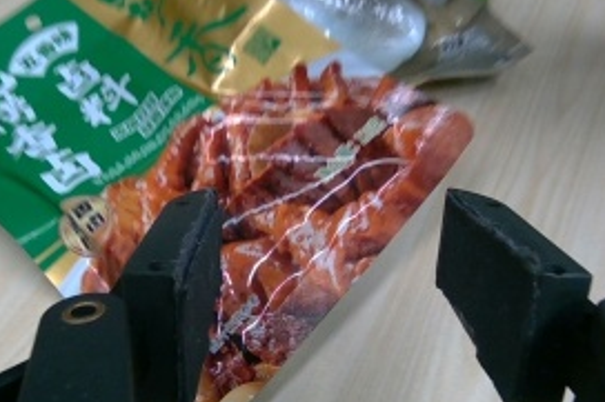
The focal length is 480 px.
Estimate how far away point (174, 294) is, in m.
0.07
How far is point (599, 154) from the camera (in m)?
0.24
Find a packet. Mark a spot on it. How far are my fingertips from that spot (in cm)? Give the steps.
Where the fingertips would meet: pixel (330, 227), depth: about 11.4 cm
Packet: pixel (152, 87), depth: about 22.5 cm
Forward = object depth - fingertip depth = 22.5 - 11.4 = 11.1 cm
Right of the fingertips: about -7.4 cm
Down from the fingertips: about -5.8 cm
Distance = sqrt(forward^2 + right^2 + down^2) = sqrt(11.1^2 + (-7.4)^2 + (-5.8)^2) = 14.5 cm
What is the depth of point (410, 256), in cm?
19.8
